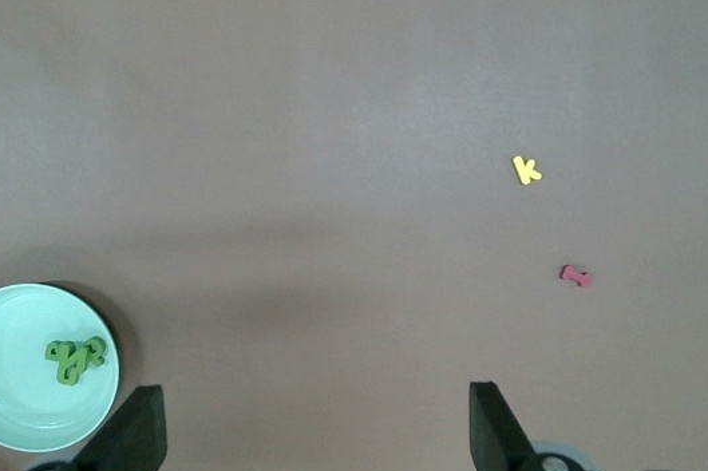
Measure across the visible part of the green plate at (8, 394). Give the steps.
Physical span ≈ 19.7 cm
Edge pixels: (32, 284), (32, 451)
Span in the image = 451 − 284 = 167 px
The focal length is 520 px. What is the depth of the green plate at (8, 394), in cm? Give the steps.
Depth = focal length × physical span / span in the image = 520 × 19.7 / 167 = 61.3 cm
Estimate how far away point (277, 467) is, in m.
0.62
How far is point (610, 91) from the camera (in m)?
0.58
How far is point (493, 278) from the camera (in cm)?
60.2
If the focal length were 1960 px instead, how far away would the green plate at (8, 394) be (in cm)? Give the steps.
Depth = focal length × physical span / span in the image = 1960 × 19.7 / 167 = 231.2 cm
